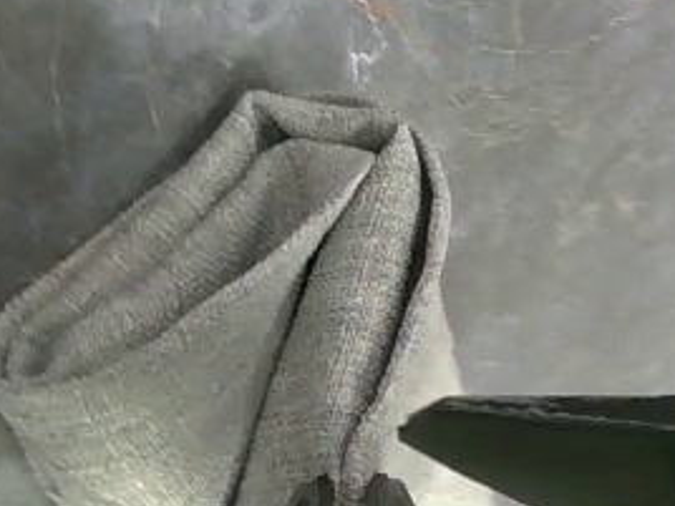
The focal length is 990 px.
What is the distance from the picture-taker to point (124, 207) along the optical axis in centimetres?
16.2

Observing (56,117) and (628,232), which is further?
(628,232)

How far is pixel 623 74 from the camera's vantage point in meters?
0.286

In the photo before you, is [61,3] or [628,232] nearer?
[61,3]

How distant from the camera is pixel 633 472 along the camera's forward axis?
0.544ft

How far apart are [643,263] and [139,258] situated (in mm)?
242

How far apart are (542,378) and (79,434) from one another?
0.657ft

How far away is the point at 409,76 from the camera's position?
20.9 cm

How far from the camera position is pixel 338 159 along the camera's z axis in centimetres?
16.6

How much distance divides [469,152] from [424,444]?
0.089 meters

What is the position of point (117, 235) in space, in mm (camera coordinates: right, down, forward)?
(-35, -2, 159)

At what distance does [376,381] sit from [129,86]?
2.33 inches

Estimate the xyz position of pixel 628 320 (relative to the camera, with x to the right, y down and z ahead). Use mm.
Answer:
(108, 26, 365)

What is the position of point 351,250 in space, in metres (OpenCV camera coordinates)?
(0.002, 0.000, 0.160)

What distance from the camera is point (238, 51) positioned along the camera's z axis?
17.0 centimetres

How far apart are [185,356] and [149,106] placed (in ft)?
0.130

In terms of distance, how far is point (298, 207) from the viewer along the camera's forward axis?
0.166 metres

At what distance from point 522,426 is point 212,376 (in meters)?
0.052

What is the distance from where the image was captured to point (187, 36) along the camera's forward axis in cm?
16.1

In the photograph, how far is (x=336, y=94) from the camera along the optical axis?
0.634 ft
